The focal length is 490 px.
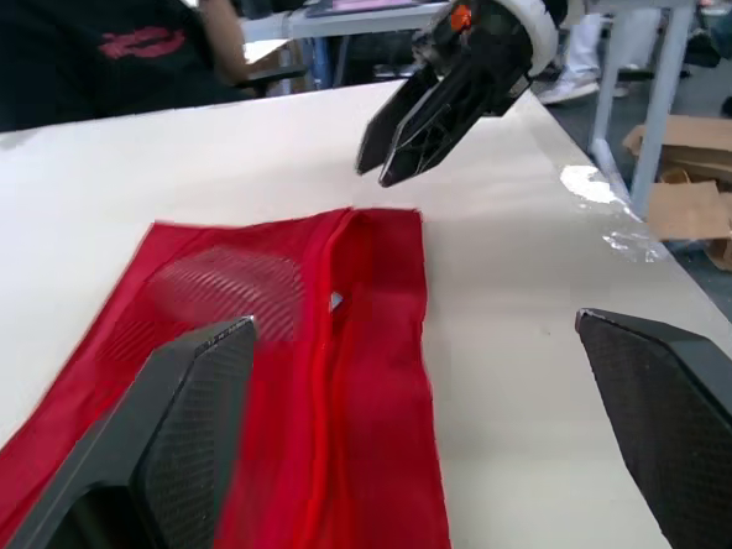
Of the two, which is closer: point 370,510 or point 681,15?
point 370,510

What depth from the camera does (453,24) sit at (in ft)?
0.831

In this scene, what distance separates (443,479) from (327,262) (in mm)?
122

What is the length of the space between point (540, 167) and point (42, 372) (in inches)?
12.66

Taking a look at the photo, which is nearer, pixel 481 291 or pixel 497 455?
pixel 497 455

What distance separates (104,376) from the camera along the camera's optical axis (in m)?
0.225

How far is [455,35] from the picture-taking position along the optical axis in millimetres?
252

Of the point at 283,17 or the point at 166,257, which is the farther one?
the point at 283,17

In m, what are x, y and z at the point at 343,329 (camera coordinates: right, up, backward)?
(-0.010, -0.025, -0.224)

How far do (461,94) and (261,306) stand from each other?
0.471 ft

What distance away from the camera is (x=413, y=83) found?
28.5cm

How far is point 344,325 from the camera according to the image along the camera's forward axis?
0.744ft

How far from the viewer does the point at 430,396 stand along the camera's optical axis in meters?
0.193

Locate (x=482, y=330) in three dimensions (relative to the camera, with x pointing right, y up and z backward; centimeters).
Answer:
(5.3, -2.6, -22.1)

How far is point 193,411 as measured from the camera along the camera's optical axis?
70 mm

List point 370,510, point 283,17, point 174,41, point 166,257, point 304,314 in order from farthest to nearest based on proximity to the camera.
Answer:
1. point 283,17
2. point 174,41
3. point 166,257
4. point 304,314
5. point 370,510

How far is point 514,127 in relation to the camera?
1.297ft

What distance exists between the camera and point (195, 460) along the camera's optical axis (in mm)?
69

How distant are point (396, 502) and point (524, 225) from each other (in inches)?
7.15

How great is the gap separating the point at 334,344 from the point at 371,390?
1.23 inches

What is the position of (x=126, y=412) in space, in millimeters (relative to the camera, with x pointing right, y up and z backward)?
(-32, -18, -64)

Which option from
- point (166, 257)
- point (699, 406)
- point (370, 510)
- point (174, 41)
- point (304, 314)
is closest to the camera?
point (699, 406)

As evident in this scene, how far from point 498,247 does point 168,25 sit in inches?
34.87
